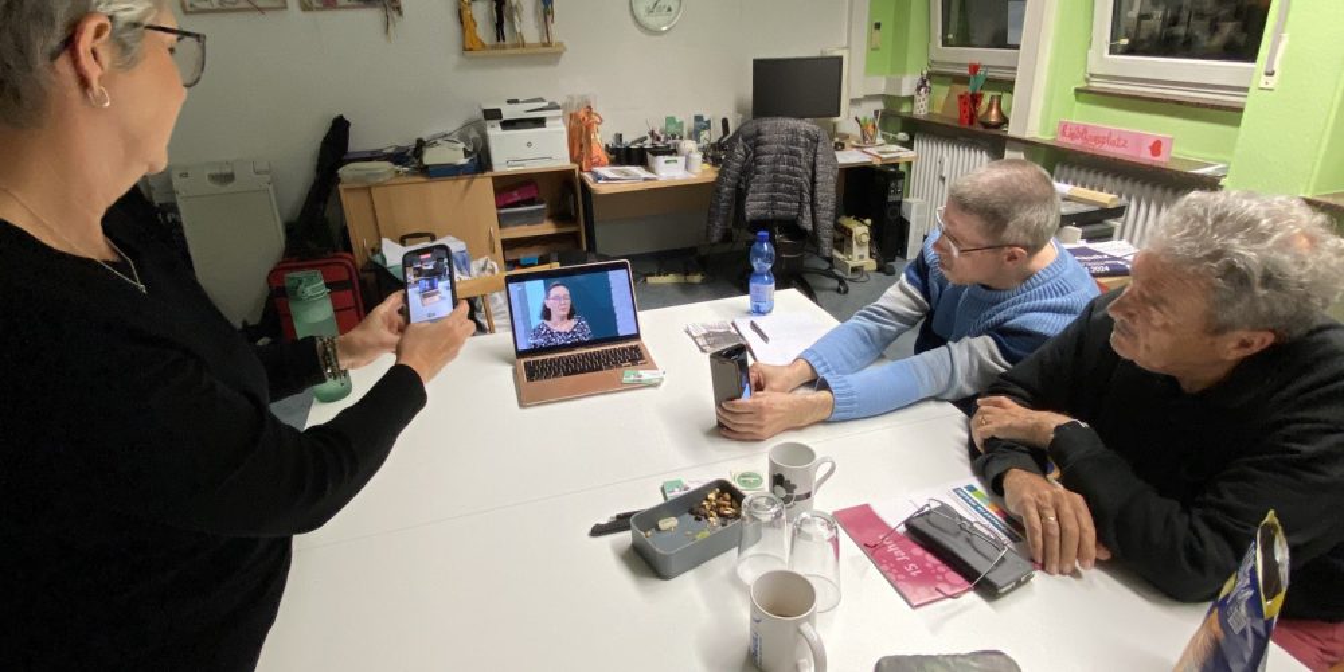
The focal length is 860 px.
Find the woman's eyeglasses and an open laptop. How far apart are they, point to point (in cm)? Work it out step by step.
Woman's eyeglasses: pixel (179, 51), depth ≈ 83.3 cm
Open laptop: pixel (574, 331), depth ≈ 160.7 cm
Offset across the image ≈ 39.8 cm
Depth offset = 160.7 − 83.3 = 77.4 cm
Distance = √(offset across the image² + depth offset²) = √(39.8² + 77.4²) = 87.0 cm
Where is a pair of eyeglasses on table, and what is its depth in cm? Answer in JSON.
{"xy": [954, 527], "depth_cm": 107.8}
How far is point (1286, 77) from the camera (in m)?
2.161
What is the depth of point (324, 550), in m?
1.109
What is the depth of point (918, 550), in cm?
106.5
